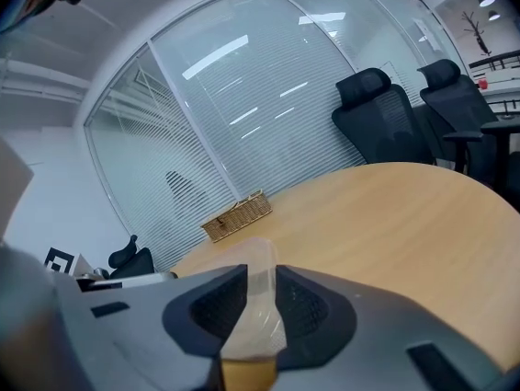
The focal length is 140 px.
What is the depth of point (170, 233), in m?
0.976
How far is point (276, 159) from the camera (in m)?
0.832
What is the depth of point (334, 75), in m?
0.685
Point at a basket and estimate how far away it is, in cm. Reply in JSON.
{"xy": [237, 216], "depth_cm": 58.6}
